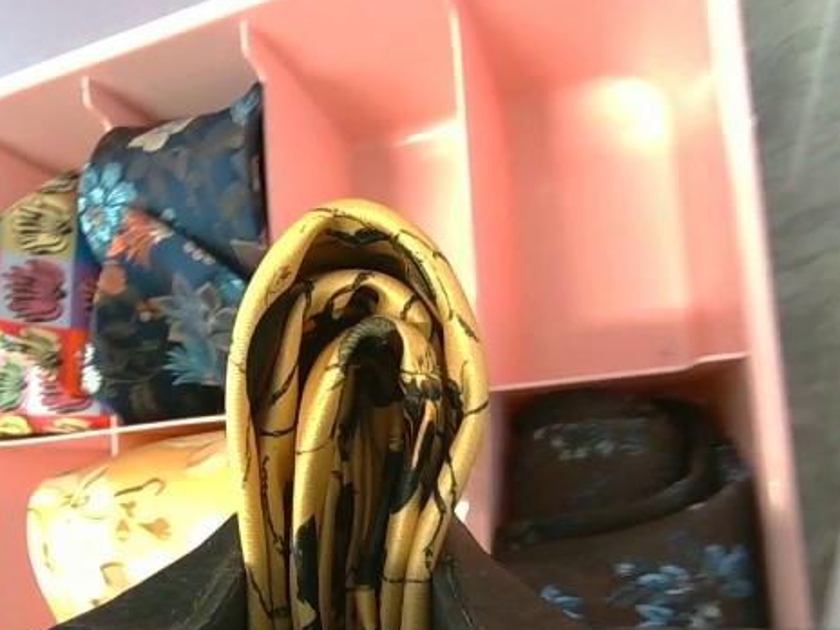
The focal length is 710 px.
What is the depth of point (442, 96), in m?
0.237
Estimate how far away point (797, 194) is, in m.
0.215
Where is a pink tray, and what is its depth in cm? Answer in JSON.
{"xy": [563, 133], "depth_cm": 23.9}
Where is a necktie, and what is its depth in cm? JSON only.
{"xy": [357, 388], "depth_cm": 10.7}
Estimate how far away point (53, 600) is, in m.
0.191
